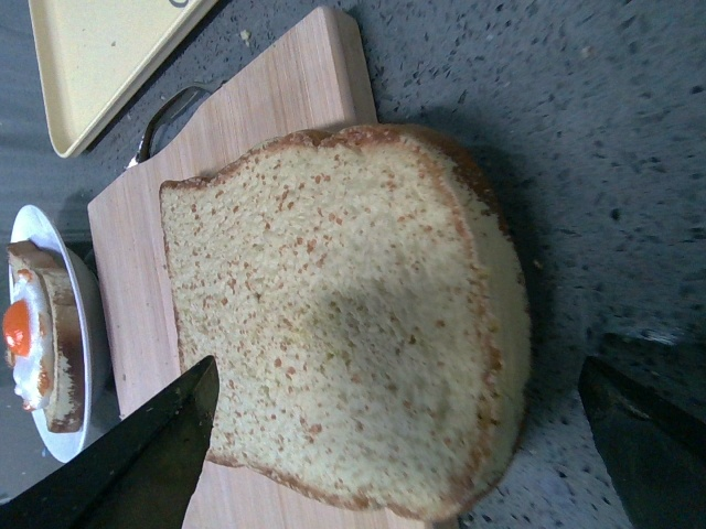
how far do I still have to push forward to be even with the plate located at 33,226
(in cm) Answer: 23.5 cm.
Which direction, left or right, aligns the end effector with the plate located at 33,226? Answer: Left.
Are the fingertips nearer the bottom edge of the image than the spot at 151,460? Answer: No.
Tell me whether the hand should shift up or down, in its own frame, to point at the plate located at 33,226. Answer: Down.
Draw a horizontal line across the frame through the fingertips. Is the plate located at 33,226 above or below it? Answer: Above.
